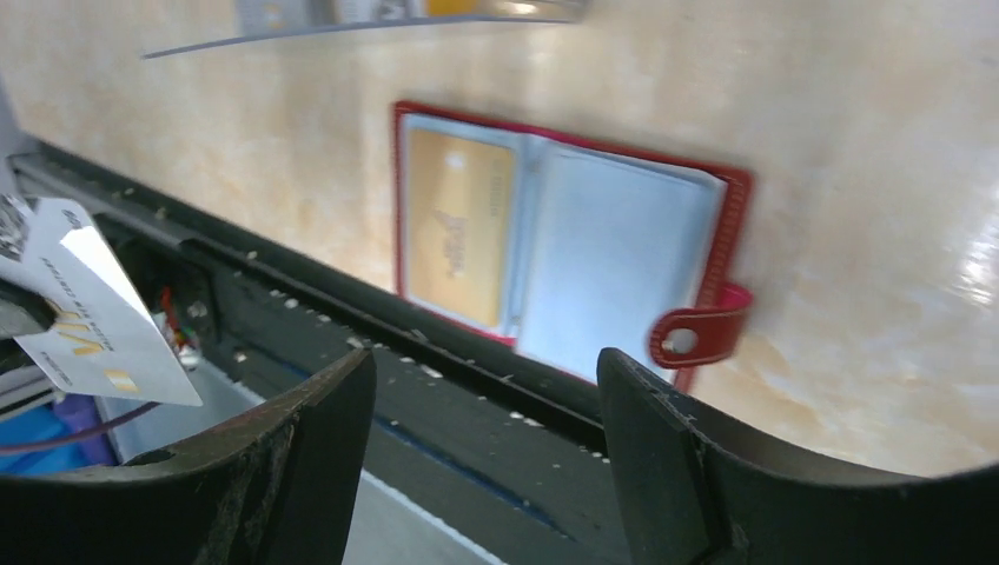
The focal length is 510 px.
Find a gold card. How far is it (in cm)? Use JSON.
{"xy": [460, 175], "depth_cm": 22.1}
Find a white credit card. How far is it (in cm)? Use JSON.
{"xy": [101, 353], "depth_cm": 16.3}
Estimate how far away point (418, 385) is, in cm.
30.6
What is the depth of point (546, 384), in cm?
26.0
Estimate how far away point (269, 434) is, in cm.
8.2
